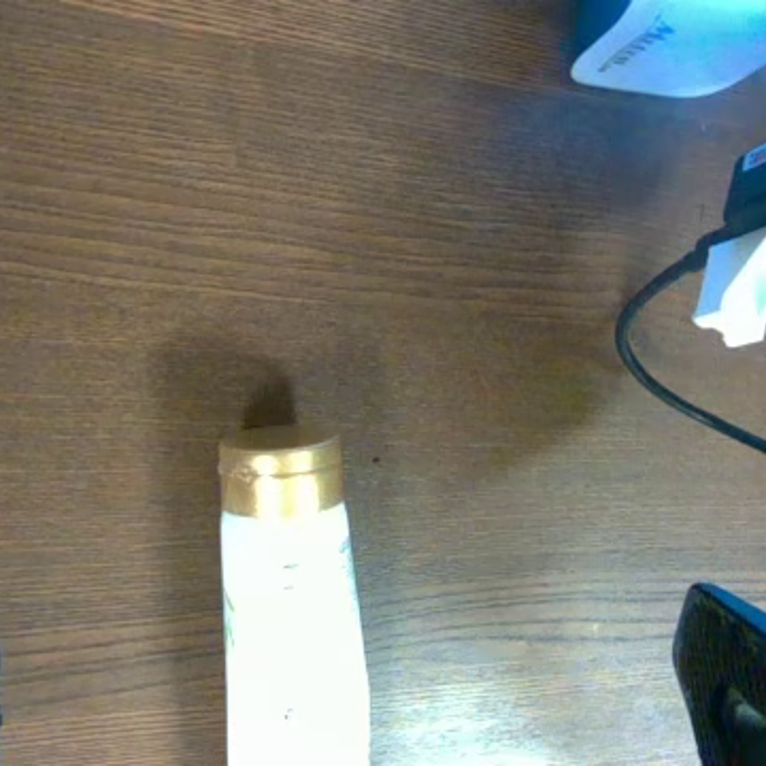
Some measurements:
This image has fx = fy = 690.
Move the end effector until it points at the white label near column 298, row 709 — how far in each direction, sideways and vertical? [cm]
left by 1.5 cm / down by 14.8 cm
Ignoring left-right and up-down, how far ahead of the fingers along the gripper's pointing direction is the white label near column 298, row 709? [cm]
about 10.5 cm
